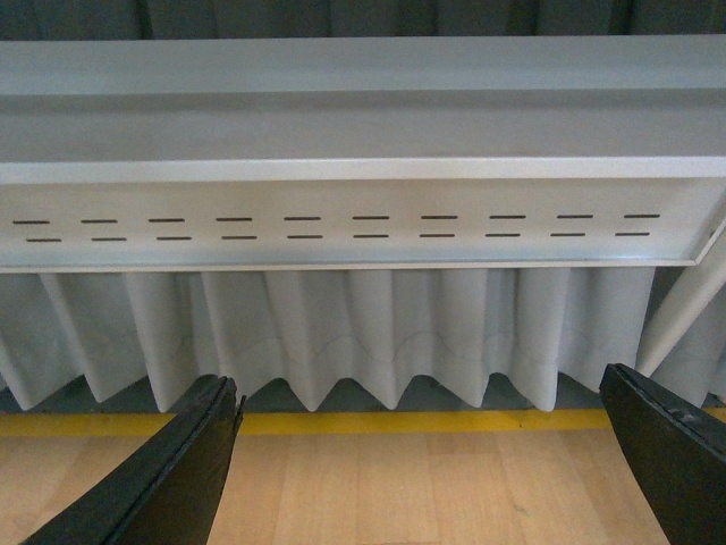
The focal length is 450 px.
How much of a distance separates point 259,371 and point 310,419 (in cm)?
12.7

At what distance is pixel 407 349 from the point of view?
812 millimetres

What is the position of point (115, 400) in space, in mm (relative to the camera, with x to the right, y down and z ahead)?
(-460, 226, 831)

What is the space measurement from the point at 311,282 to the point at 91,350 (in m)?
0.425

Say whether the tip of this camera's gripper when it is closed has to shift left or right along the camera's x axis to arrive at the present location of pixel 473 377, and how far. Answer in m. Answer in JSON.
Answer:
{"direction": "right", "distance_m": 0.183}

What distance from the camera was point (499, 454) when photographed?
0.764 m

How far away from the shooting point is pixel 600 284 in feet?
2.299

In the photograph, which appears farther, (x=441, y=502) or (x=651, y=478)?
(x=441, y=502)

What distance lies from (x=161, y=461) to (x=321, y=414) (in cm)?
79.0

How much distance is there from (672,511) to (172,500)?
0.086m

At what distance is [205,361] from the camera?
32.38 inches

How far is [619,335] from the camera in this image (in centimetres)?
70.1

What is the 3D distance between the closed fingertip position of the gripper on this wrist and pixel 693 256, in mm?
634

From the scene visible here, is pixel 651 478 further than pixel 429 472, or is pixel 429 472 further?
pixel 429 472

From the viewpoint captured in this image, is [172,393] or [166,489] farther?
[172,393]

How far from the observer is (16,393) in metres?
0.757

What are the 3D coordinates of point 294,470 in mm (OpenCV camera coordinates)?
(-113, 316, 740)

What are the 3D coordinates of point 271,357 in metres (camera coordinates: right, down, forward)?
(-0.166, 0.143, 0.817)

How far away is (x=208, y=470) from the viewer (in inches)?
3.31

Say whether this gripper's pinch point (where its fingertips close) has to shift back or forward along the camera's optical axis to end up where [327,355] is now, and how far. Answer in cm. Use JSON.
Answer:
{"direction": "forward", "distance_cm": 70.0}

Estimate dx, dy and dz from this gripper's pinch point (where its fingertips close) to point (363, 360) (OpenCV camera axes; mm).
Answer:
(-8, 125, 708)

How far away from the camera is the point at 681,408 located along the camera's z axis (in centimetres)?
8.0

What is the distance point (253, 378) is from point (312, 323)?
165mm

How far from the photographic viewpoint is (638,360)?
727 millimetres

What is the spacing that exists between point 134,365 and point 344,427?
0.403m
